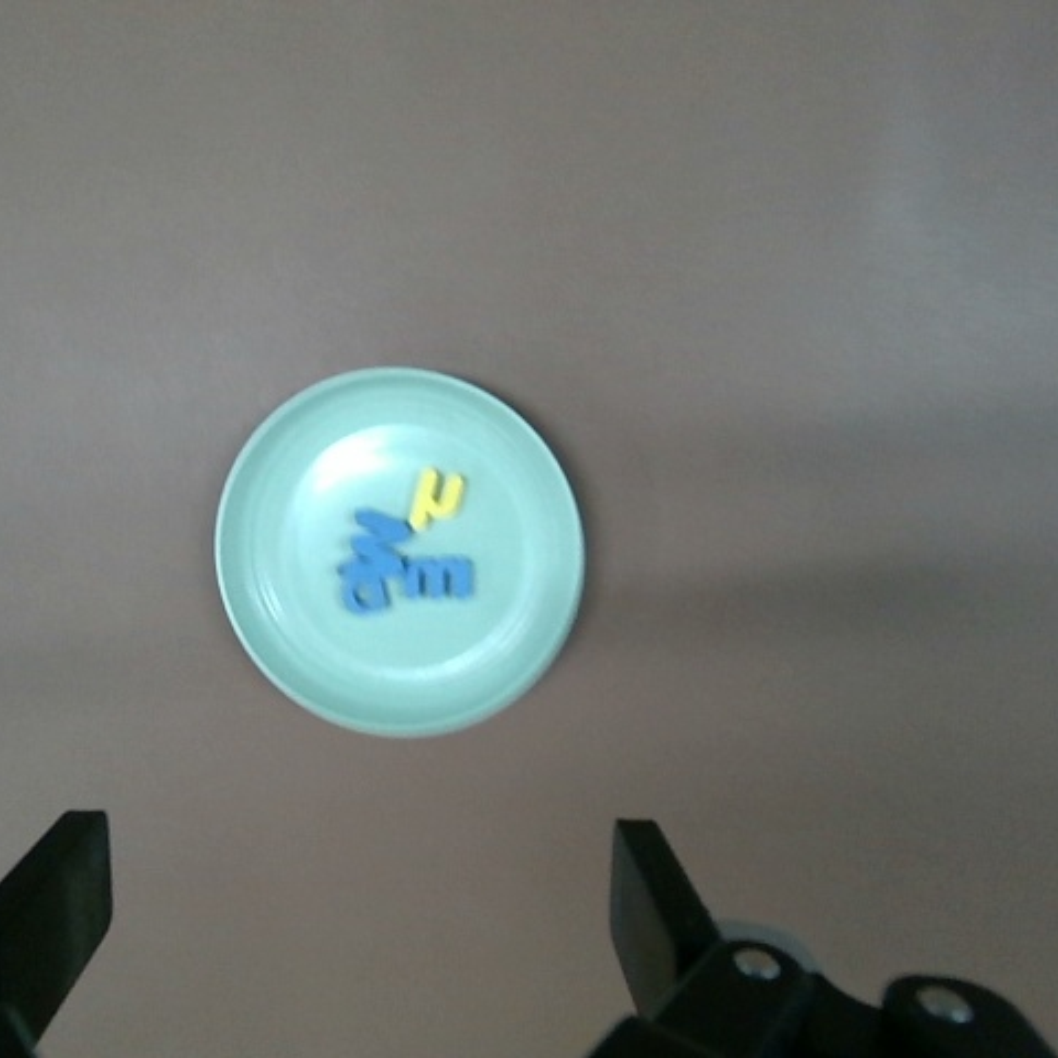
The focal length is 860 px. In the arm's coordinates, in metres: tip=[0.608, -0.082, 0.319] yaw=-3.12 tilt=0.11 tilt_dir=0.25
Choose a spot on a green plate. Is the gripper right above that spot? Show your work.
Green plate: at (322, 660)
Where the gripper would land: (459, 585)
Gap right in the image ~ -0.080 m
Gap up in the image ~ -0.044 m
Image right, in the arm's axes = (cos(yaw), sin(yaw)) = (cos(-3.12), sin(-3.12)) = (-1.000, -0.022)
Image up, in the arm's axes = (-sin(yaw), cos(yaw)) = (0.022, -1.000)
Move = gap right * image right + gap up * image up = -0.080 * (-1.000, -0.022) + (-0.044) * (0.022, -1.000) = (0.079, 0.046) m
Target = tip + move = (0.608, -0.082) + (0.079, 0.046) = (0.687, -0.036) m
Length of the move = sqrt(0.079**2 + 0.046**2) = 0.091 m
Lined up (within 0.02 m)? 0.091 >= 0.02, so no
